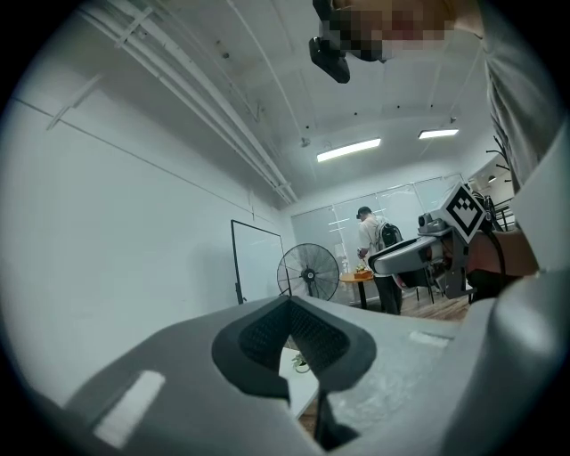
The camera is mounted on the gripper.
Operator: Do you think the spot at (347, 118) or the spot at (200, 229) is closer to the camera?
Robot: the spot at (200, 229)
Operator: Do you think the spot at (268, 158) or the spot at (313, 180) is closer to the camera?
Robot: the spot at (268, 158)
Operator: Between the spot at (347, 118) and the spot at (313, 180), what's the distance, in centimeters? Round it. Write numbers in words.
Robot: one hundred sixty-two centimetres
